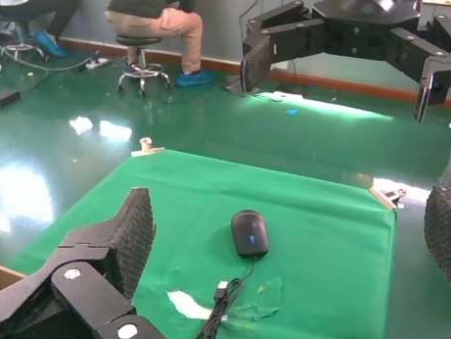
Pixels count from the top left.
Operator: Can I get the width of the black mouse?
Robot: The span of the black mouse from edge to edge is 61 mm.
